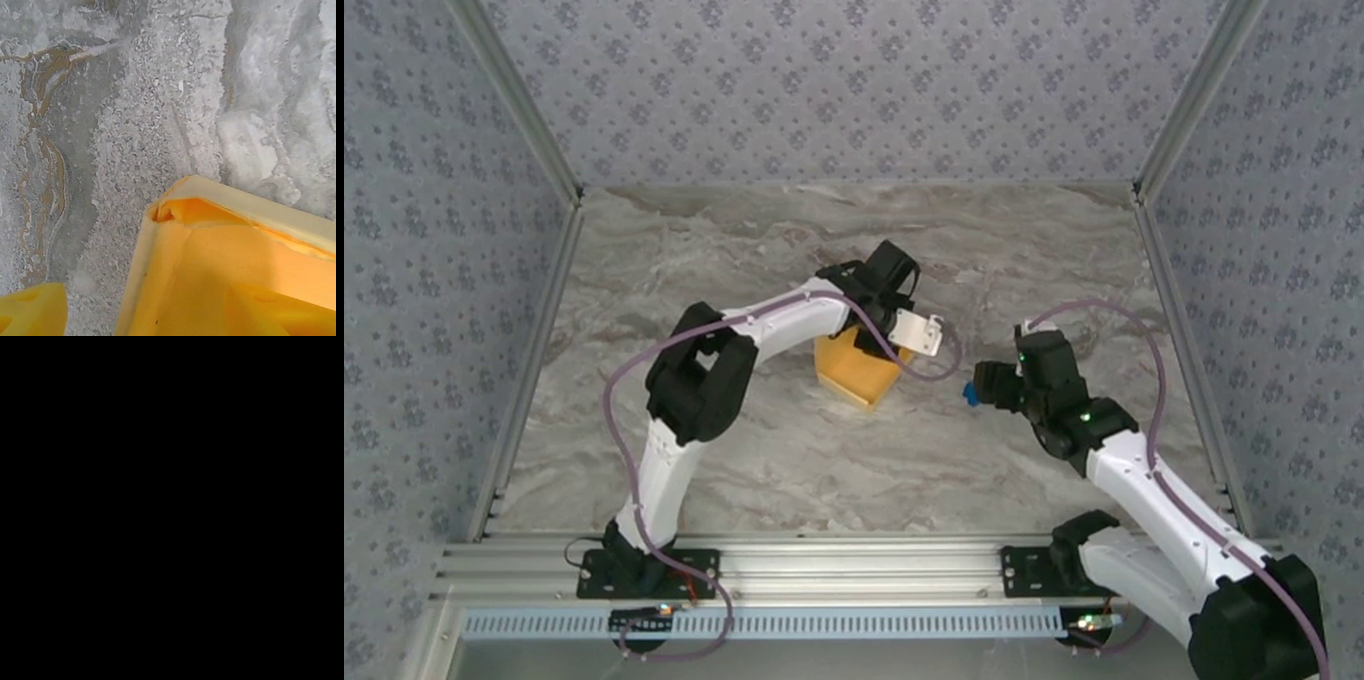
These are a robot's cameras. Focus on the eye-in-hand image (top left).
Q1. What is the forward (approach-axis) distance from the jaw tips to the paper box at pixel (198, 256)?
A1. 22 millimeters

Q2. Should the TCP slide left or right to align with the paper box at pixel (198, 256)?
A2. right

